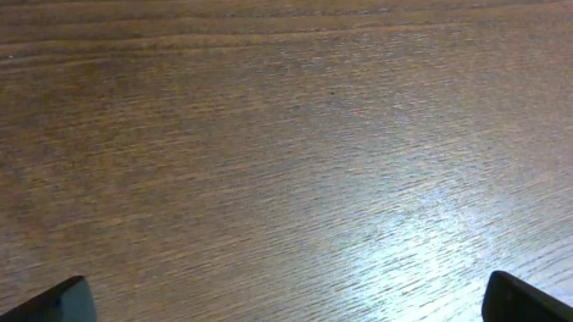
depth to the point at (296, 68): 156 mm
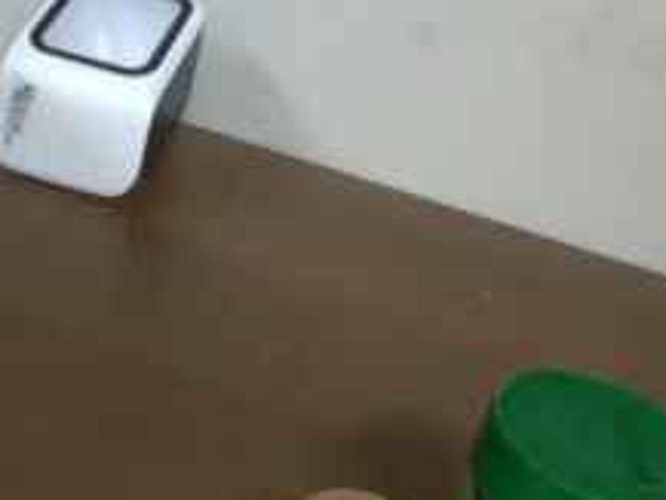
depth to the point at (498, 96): 610 mm
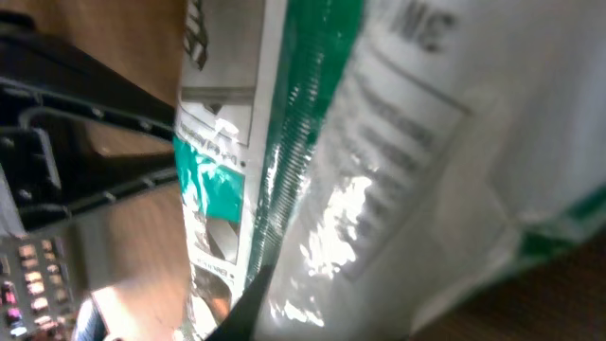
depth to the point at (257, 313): 66 mm
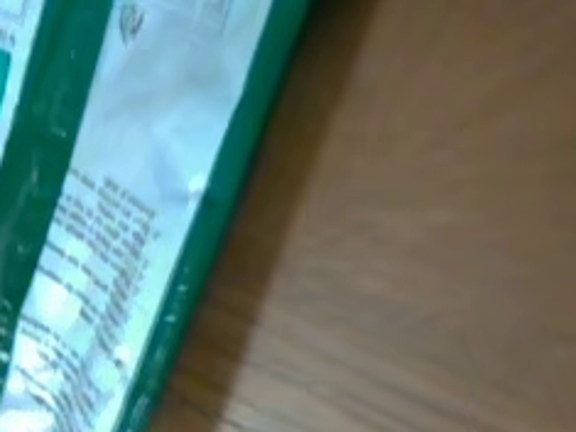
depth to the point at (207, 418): 194 mm
